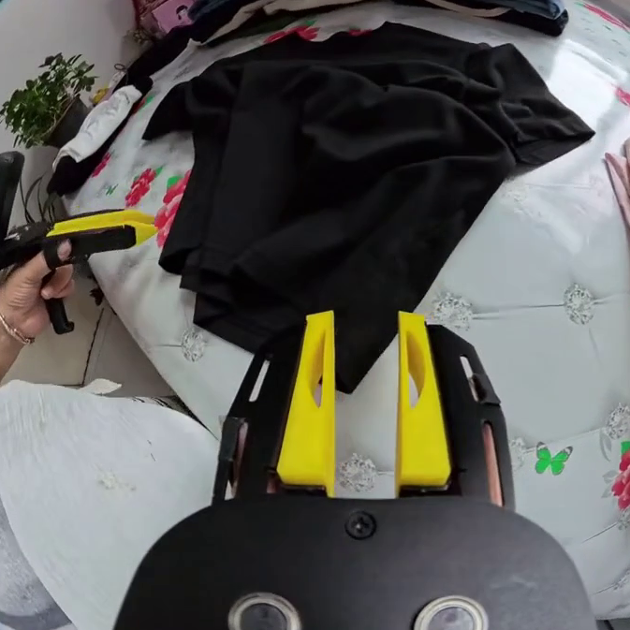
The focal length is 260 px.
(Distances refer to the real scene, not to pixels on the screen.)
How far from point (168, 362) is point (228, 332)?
0.335 ft

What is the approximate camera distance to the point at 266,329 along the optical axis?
23.6 centimetres

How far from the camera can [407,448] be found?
0.198 feet

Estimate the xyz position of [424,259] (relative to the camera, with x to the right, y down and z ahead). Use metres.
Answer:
(0.087, -0.045, 0.197)

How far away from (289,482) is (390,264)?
17.9cm

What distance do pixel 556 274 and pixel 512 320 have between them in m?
0.06

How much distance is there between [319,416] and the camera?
7.4 centimetres

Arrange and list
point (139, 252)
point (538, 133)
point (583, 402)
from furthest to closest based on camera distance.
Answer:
point (139, 252) > point (538, 133) > point (583, 402)

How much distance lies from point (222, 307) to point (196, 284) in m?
0.04

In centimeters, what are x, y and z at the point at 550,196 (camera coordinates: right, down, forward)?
(21.8, -11.8, 17.1)

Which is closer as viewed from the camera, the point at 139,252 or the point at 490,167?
the point at 490,167

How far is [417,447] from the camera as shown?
6.0 cm

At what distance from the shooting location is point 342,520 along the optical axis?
4.3cm

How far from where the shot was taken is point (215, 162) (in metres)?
0.29

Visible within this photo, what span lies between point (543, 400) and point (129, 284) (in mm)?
480

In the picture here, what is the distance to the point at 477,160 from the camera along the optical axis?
17.8 centimetres

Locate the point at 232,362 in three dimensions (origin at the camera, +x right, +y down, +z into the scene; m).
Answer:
(-0.081, 0.045, 0.250)

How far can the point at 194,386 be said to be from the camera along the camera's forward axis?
26.8 cm

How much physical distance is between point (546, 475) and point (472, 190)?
25.2cm

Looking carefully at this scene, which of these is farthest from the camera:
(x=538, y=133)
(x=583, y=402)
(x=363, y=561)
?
(x=538, y=133)

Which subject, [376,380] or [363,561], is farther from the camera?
[376,380]

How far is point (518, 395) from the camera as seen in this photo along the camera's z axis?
0.16 meters

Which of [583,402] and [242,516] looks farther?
[583,402]
